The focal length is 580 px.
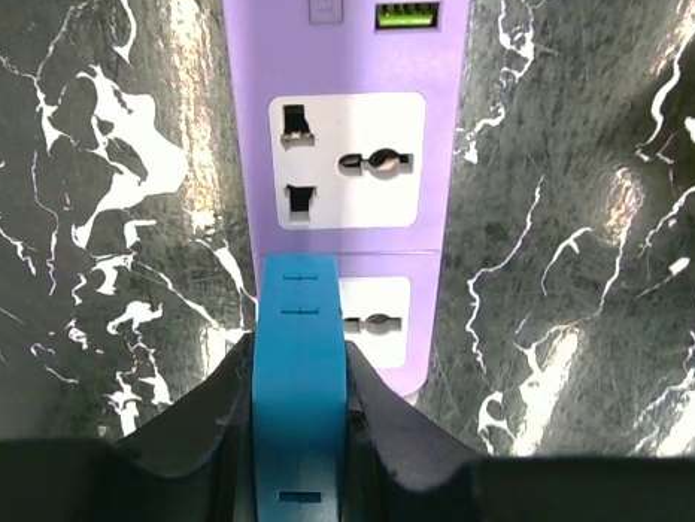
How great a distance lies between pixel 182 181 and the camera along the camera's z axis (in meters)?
0.168

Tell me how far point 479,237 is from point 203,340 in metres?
0.101

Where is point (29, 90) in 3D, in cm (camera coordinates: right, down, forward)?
(-8.5, -4.6, 15.0)

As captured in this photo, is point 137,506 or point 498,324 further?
point 498,324

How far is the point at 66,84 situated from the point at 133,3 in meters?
0.029

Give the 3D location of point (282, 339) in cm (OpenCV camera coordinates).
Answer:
(-1.3, 1.5, 11.1)

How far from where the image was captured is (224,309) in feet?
0.647

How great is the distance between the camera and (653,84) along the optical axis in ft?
0.522

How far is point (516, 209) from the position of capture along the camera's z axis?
0.180 m

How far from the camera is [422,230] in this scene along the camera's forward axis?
144 millimetres

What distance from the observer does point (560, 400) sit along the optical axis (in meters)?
0.232

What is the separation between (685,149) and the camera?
0.560 feet

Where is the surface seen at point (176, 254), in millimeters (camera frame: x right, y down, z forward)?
(-55, -2, 183)

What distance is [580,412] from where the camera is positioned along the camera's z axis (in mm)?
237

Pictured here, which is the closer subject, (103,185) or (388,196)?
(388,196)

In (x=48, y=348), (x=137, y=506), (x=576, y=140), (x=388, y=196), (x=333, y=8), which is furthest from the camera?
(x=48, y=348)

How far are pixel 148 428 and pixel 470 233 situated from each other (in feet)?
0.413

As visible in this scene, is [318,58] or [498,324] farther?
[498,324]

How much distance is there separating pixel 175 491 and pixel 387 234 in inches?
4.18

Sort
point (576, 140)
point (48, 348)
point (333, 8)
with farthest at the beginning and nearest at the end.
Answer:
1. point (48, 348)
2. point (576, 140)
3. point (333, 8)

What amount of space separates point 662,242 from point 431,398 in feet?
0.321

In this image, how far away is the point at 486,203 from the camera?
178 millimetres

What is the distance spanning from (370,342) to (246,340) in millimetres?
43
